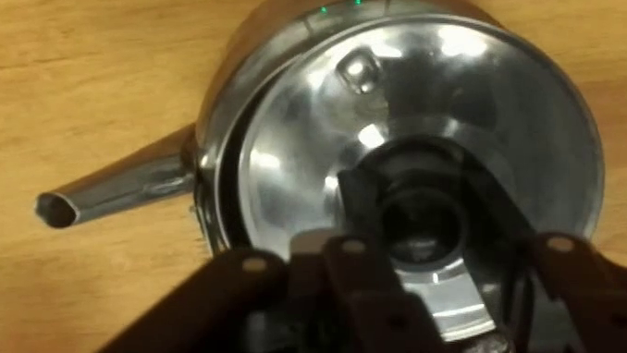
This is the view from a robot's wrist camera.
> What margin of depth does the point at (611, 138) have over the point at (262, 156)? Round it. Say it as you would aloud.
four inches
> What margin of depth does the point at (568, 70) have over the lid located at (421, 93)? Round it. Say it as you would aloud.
four inches
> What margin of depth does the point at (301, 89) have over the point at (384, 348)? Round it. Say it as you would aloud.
three inches
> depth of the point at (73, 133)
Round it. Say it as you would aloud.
eleven inches
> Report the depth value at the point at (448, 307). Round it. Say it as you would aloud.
seven inches
